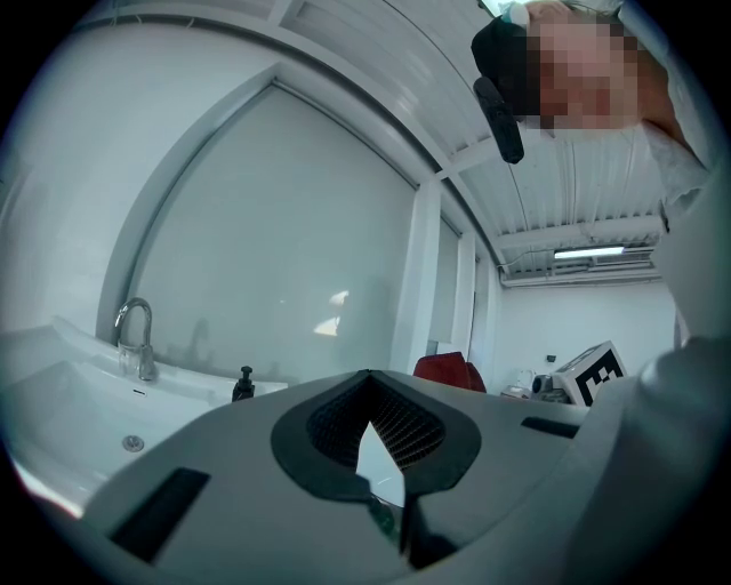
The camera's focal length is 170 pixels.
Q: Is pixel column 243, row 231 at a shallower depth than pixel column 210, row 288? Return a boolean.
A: False
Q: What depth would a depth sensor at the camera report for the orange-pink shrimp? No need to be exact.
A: I don't see the orange-pink shrimp anywhere in the frame.
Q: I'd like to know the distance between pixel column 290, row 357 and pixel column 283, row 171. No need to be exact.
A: ~40 inches.
